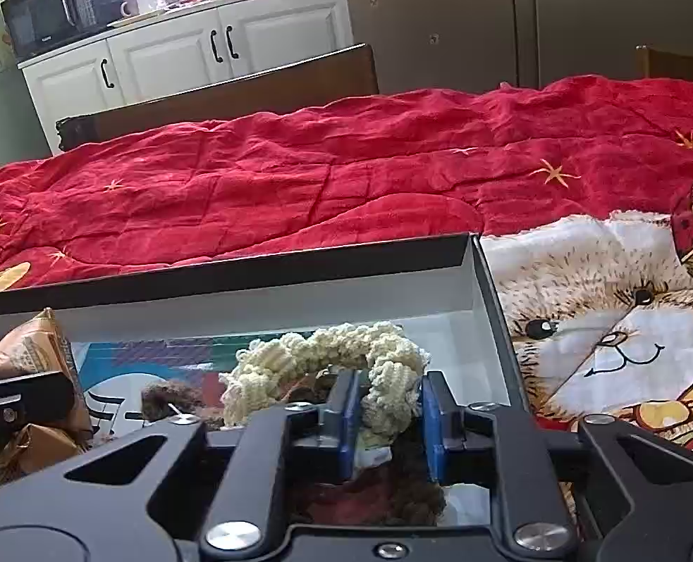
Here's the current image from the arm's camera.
Prompt: From the camera's viewpoint, is the dark brown scrunchie @ column 401, row 491 closer in than the cream knitted scrunchie @ column 323, row 359?
Response: yes

Prompt: Would you say the spot at pixel column 564, row 21 or the spot at pixel column 610, row 281 is farther from the camera?
Response: That would be the spot at pixel column 564, row 21.

Prompt: Give the depth of the spot at pixel column 279, row 446 relative to the camera. Answer in centimeters.
Response: Maybe 8.2 centimetres.

Prompt: Does the spot at pixel column 37, row 392 appear closer to the camera than the spot at pixel column 653, row 292 in this picture?
Response: yes

Prompt: When you look at this picture and think about how far things are from the camera, which would you say is nearer, the shallow black box @ column 253, row 271 or the spot at pixel column 171, row 436?
Response: The nearer one is the spot at pixel column 171, row 436.

Prompt: What's the depth of the spot at pixel column 346, row 201 in this frame in centimeters?
Response: The camera is 32.8 centimetres from the spot at pixel column 346, row 201.

